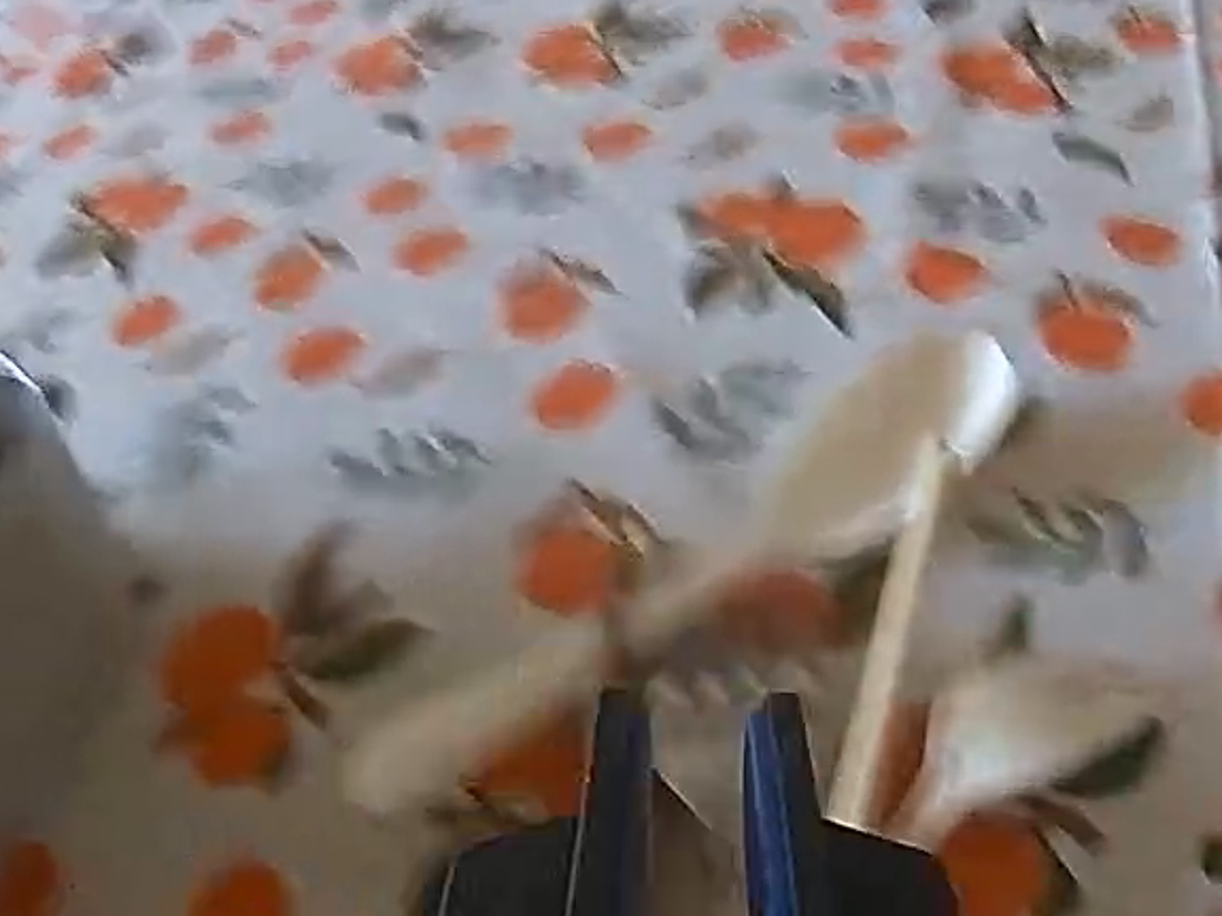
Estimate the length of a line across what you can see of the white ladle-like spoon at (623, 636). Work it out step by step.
Actual size ≈ 15.1 cm
Opposite edges: (385, 812), (1006, 355)
Size in pixels = sqrt((1006 - 385)^2 + (812 - 355)^2) = 771 px
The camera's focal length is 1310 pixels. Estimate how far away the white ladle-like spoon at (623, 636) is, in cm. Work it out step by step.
Distance = focal length * actual size / size in pixels = 1310 * 15.1 / 771 = 25.7 cm
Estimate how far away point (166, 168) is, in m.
0.399
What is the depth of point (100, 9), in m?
0.513
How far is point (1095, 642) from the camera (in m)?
0.231
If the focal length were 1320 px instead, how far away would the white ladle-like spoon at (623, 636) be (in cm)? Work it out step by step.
Distance = focal length * actual size / size in pixels = 1320 * 15.1 / 771 = 25.9 cm
